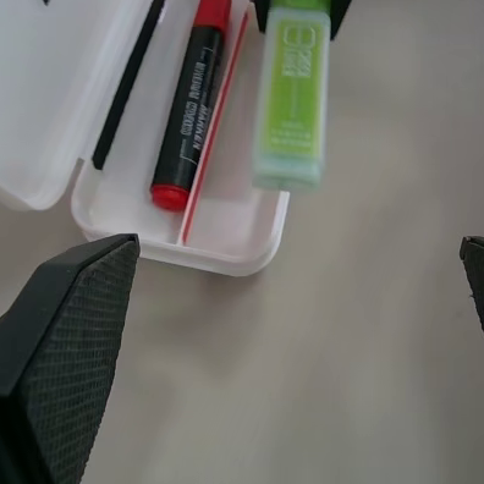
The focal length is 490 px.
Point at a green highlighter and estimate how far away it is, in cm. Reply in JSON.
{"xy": [289, 158], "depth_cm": 13.6}
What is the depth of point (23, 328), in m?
0.06
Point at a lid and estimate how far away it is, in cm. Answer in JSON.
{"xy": [11, 29], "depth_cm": 16.1}
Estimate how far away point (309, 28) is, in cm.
15.5
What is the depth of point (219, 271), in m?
0.20
